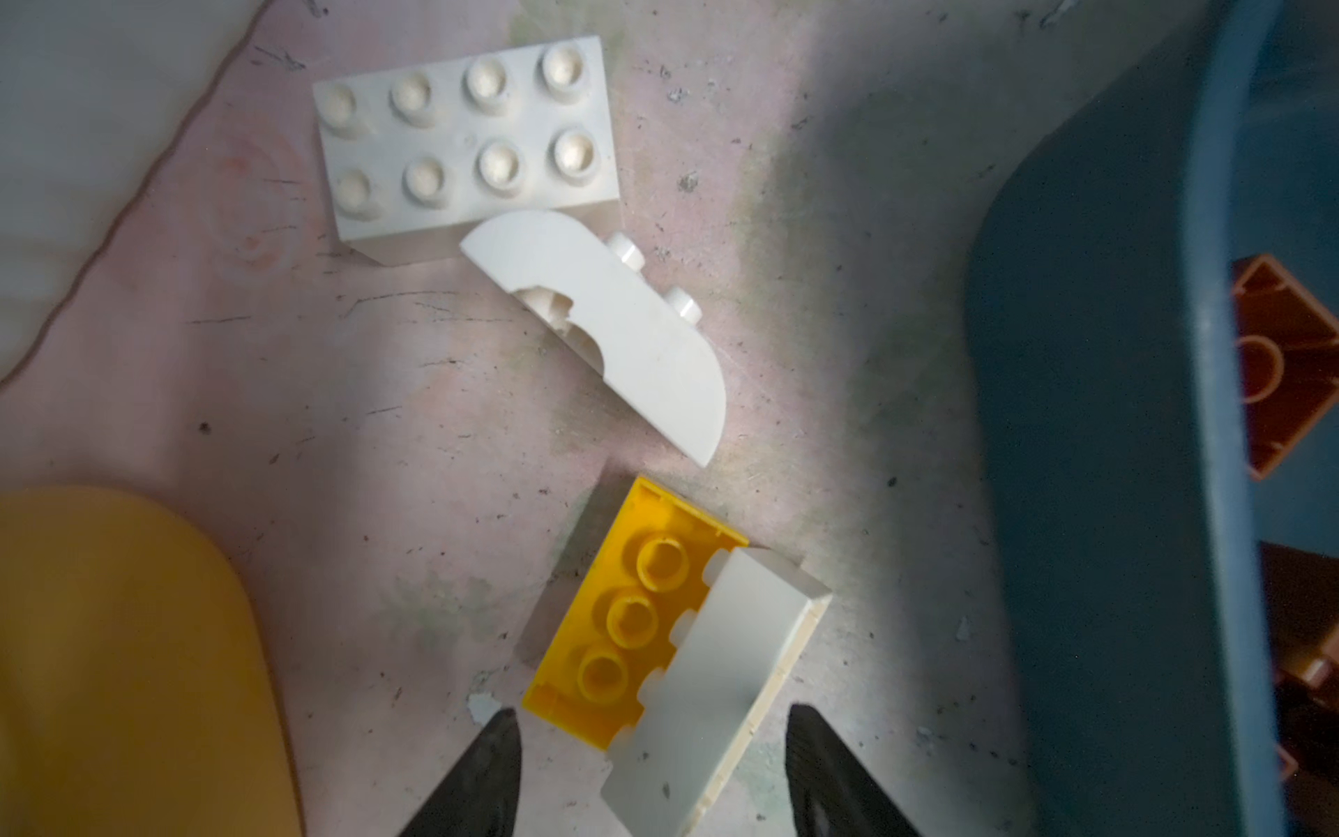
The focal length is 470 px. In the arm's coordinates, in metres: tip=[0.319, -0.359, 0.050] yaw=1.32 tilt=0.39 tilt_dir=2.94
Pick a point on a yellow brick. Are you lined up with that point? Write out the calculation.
Yellow brick: pixel (644, 579)
Going straight down, the gripper lands at: (650, 674)
Error right in the image ≈ -0.002 m
Error up in the image ≈ 0.019 m
Image right, in the arm's axes = (cos(yaw), sin(yaw)) = (cos(1.32), sin(1.32)) = (0.248, 0.969)
Image up, in the arm's axes = (-sin(yaw), cos(yaw)) = (-0.969, 0.248)
Move = error right × image right + error up × image up = -0.002 × (0.248, 0.969) + 0.019 × (-0.969, 0.248) = (-0.019, 0.003) m
New position = tip + move = (0.319, -0.359) + (-0.019, 0.003) = (0.300, -0.356) m
Length of the move = √((-0.019)² + 0.003²) = 0.019 m
Lined up (within 0.02 m)? 0.019 < 0.02, so yes
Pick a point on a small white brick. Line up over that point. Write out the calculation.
Small white brick: pixel (453, 144)
Going straight down, the gripper lands at: (650, 674)
Error right in the image ≈ -0.043 m
Error up in the image ≈ 0.113 m
Image right, in the arm's axes = (cos(yaw), sin(yaw)) = (cos(1.32), sin(1.32)) = (0.248, 0.969)
Image up, in the arm's axes = (-sin(yaw), cos(yaw)) = (-0.969, 0.248)
Move = error right × image right + error up × image up = -0.043 × (0.248, 0.969) + 0.113 × (-0.969, 0.248) = (-0.120, -0.014) m
New position = tip + move = (0.319, -0.359) + (-0.120, -0.014) = (0.199, -0.373) m
Length of the move = √((-0.120)² + (-0.014)²) = 0.121 m
Lined up before moving (within 0.02 m)? 0.121 ≥ 0.02, so no
